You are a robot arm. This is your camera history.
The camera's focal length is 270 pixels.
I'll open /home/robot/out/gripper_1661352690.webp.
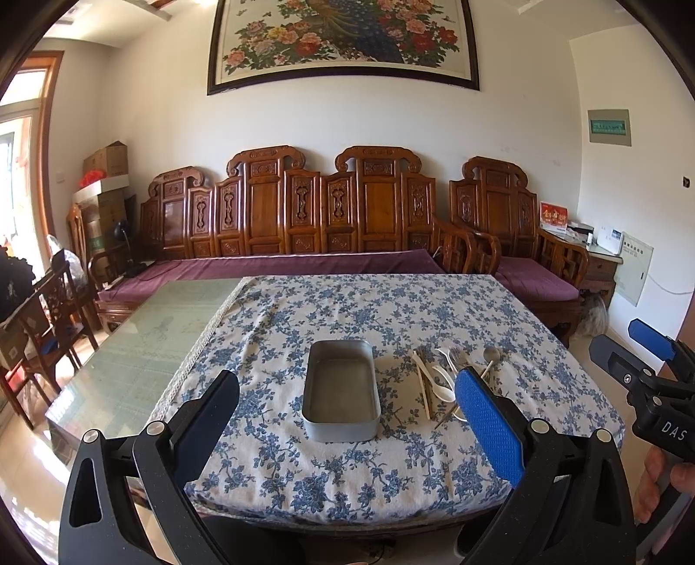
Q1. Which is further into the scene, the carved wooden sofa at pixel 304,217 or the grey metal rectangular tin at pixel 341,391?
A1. The carved wooden sofa is deeper.

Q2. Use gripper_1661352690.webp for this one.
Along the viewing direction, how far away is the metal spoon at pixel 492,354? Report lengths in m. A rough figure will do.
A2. Around 0.5 m.

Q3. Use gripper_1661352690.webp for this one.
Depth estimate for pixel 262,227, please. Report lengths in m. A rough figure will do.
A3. Around 1.6 m.

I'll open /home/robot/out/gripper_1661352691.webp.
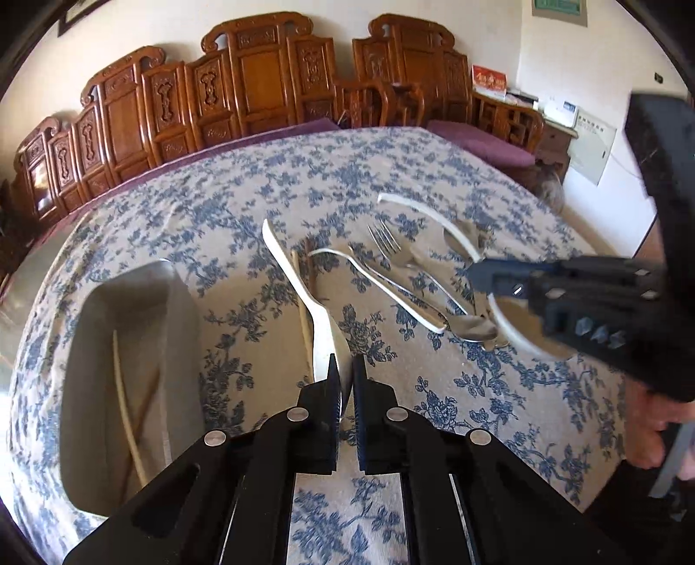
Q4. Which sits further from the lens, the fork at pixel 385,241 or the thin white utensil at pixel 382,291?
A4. I think the fork.

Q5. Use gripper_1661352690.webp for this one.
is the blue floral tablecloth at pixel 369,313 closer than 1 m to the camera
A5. yes

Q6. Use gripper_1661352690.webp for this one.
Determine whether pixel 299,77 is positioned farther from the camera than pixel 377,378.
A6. yes

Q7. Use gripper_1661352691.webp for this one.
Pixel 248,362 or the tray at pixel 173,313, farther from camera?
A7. The farther one is pixel 248,362.

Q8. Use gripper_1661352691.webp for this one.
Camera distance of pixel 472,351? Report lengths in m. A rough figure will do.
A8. 0.2 m.

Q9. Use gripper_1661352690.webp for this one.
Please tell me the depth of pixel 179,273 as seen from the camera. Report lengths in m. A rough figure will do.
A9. About 1.3 m from the camera.

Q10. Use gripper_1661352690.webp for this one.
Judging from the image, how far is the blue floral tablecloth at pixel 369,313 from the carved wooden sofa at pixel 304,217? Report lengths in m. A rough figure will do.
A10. Roughly 1.0 m in a straight line.

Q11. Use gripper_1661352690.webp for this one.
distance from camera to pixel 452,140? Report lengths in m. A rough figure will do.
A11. 1.4 m or so.

